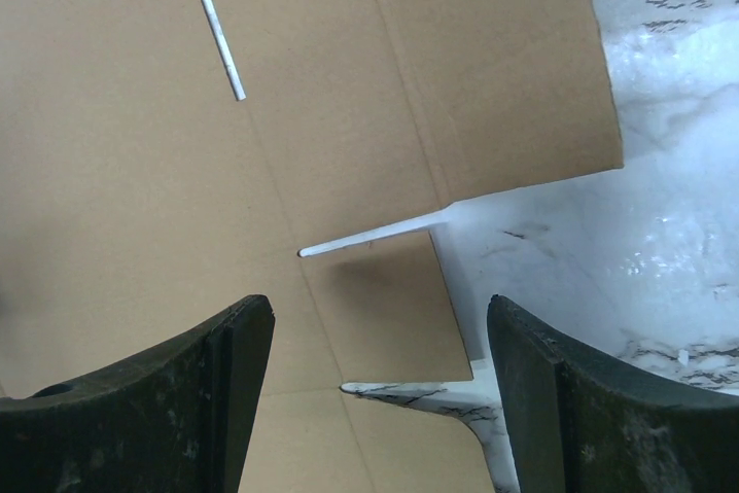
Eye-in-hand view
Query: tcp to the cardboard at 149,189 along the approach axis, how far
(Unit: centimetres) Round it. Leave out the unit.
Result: 6
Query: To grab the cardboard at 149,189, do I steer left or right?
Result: left
